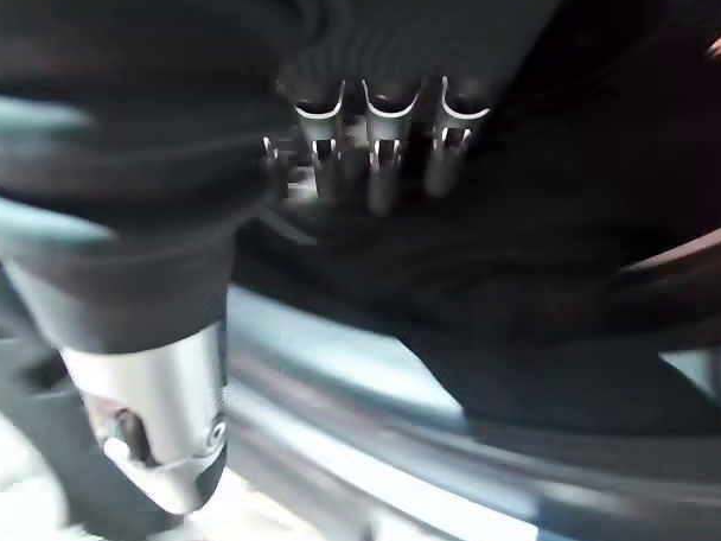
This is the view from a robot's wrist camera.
The camera's distance to point (466,25) comes out to 2.6 inches.
The estimated depth of point (664,268) from the camera is 5.7 inches.
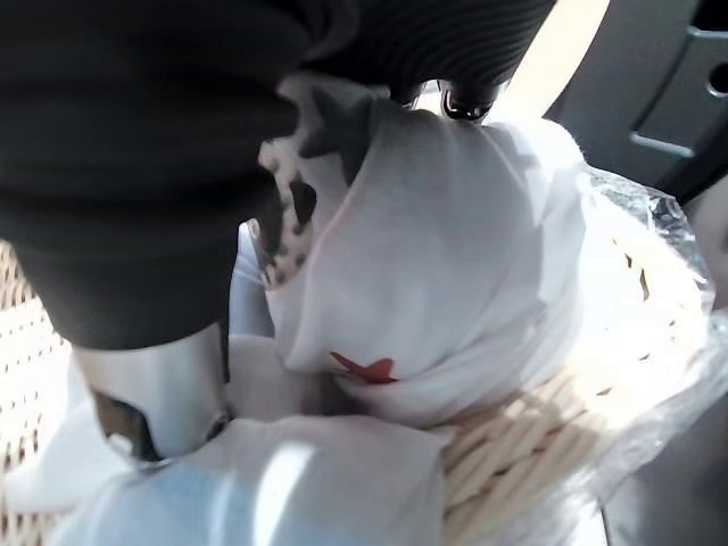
The camera's distance to point (555,488) comes out to 3.7 inches.
The estimated depth of point (672,292) from the camera is 5.0 inches.
